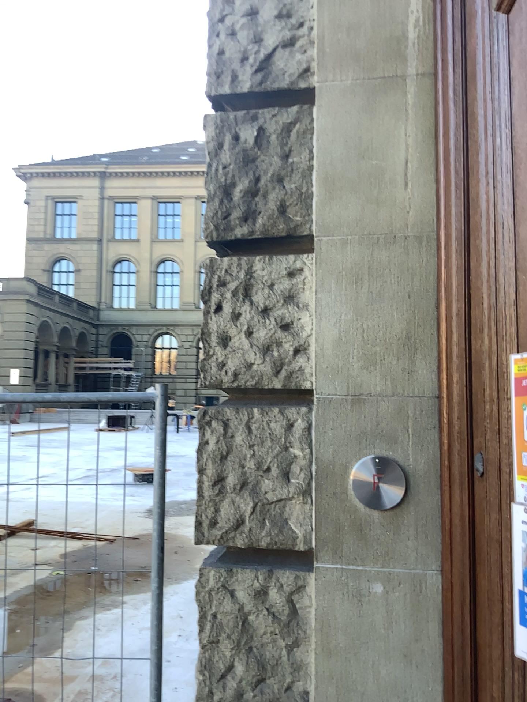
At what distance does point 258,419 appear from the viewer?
6.21 ft

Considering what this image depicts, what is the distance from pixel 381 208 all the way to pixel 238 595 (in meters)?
1.31

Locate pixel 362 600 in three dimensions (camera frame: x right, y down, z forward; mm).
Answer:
(298, 767, 1737)

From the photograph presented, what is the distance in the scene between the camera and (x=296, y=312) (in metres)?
1.90

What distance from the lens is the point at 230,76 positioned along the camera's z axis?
206 centimetres

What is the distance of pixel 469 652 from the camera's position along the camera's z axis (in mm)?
1490

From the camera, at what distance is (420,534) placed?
1.73 metres

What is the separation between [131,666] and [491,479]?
11.9 feet

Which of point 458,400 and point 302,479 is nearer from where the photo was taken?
point 458,400

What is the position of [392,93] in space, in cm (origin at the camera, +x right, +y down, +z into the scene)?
(41, -80, 186)

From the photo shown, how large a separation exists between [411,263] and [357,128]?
47cm

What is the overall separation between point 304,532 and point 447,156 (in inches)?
47.9

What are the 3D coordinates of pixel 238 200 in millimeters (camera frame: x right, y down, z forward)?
(-80, -487, 1982)

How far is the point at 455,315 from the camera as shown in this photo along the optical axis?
162cm

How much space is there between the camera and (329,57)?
1916mm

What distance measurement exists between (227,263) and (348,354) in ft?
1.70

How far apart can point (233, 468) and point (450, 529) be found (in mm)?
683

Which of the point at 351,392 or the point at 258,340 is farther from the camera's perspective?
the point at 258,340

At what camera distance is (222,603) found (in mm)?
1856

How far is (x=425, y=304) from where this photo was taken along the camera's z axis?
1.79 metres

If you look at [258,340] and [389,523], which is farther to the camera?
[258,340]

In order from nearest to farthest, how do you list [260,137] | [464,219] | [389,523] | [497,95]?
[497,95] < [464,219] < [389,523] < [260,137]

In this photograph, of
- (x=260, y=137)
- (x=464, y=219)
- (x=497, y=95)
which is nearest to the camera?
(x=497, y=95)
